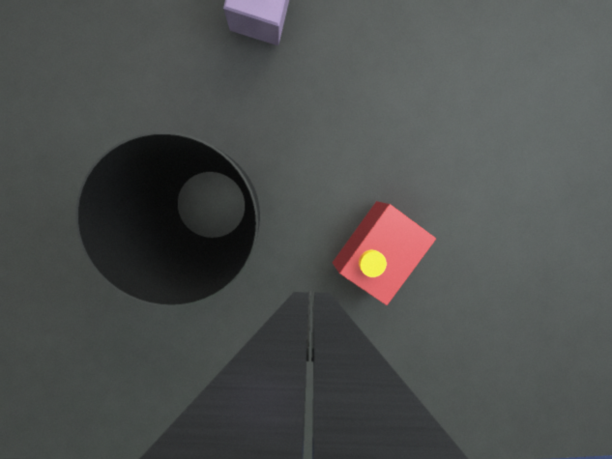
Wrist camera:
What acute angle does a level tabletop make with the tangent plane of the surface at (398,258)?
About 0°
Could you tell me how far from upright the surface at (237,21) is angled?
About 0°
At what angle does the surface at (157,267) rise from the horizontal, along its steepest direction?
About 86°
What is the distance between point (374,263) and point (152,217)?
About 0.18 m
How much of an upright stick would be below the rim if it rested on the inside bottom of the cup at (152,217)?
About 0.12 m
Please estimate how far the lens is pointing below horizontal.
About 80°
